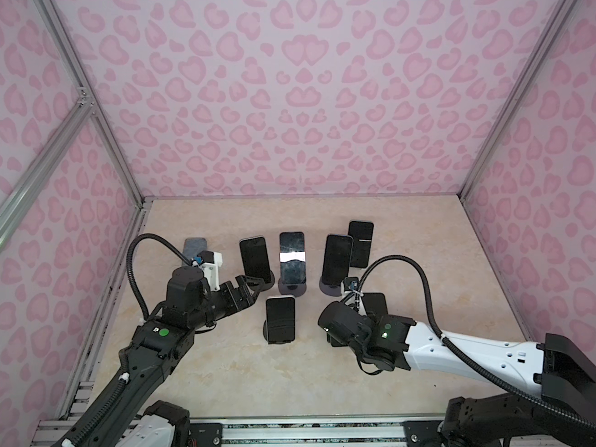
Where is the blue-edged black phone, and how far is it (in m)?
(337, 264), 0.916 m
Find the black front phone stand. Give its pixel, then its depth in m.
(271, 342), 0.860 m
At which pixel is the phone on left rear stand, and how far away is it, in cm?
(255, 252), 91.3 cm
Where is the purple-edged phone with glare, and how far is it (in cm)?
(292, 255), 94.2 cm
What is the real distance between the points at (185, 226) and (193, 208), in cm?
8.9
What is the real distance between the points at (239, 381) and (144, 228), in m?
0.608
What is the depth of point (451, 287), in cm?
99.8
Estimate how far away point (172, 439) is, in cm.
63.5
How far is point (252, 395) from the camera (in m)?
0.812
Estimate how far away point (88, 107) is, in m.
0.910
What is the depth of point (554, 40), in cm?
83.3
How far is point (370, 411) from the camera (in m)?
0.798
